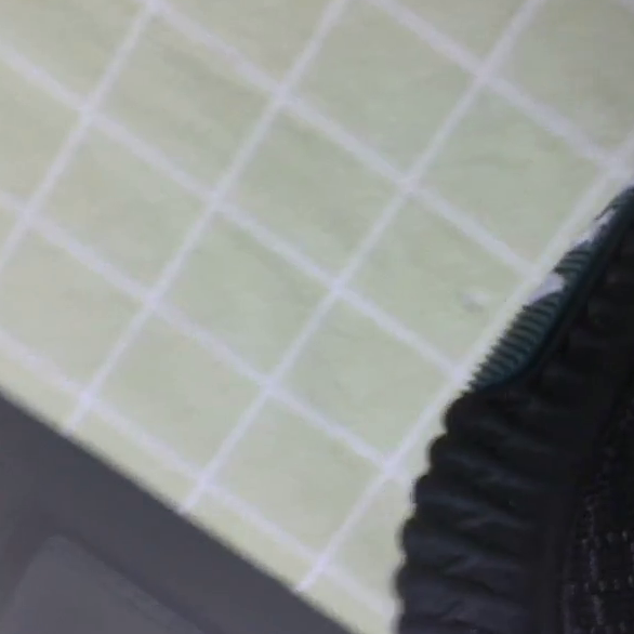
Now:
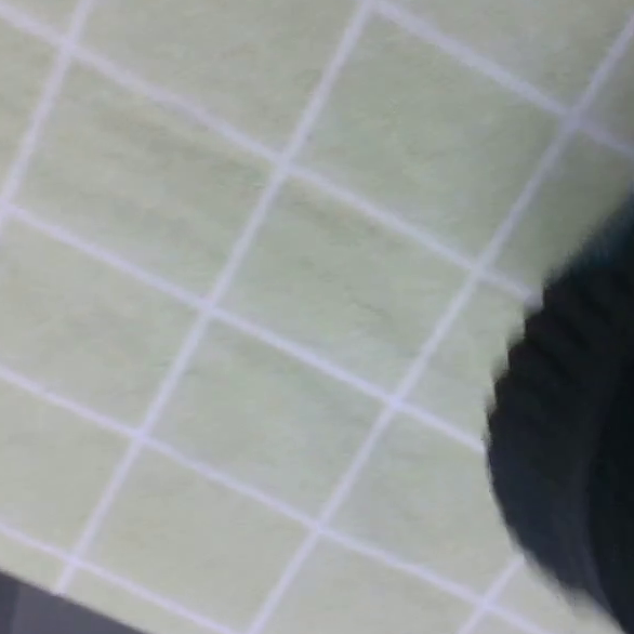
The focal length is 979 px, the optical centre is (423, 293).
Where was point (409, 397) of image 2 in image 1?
[348, 284]
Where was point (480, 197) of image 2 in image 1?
[415, 129]
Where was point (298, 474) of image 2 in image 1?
[264, 343]
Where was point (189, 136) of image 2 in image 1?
[220, 70]
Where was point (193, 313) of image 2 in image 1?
[203, 204]
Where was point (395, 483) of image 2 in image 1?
[336, 358]
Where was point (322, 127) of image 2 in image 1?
[310, 69]
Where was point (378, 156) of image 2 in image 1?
[346, 93]
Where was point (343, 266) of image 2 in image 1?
[314, 175]
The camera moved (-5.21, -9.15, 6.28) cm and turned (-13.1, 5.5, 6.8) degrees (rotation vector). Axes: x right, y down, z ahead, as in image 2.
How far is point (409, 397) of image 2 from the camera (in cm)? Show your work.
Same point in image 1: (348, 284)
Lens distortion: small
Corrected for the turn = (348, 284) rotated by (13.1, -5.5, -6.8) degrees = (235, 70)
Parallax in y = 70 - 397 = -327 px
Pixels from centre = 70 - 293 = -223 px
Depth = (focal length * move down - pixels from centre * move ahead) / parallax = (979 * (-9.15) - (-223) * 6.28) / (-327) = (-8957.85 - (-1400.44)) / (-327) = -7557.41 / (-327) = 23.1 cm
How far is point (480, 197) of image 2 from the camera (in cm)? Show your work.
Same point in image 1: (415, 129)
Lens distortion: small
Corrected for the turn = (415, 129) rotated by (13.1, -5.5, -6.8) degrees = (282, -108)
Parallax in y = -108 - 197 = -305 px
Pixels from centre = -108 - 293 = -401 px
Depth = (focal length * move down - pixels from centre * move ahead) / parallax = (979 * (-9.15) - (-401) * 6.28) / (-305) = (-8957.85 - (-2518.28)) / (-305) = -6439.57 / (-305) = 21.1 cm
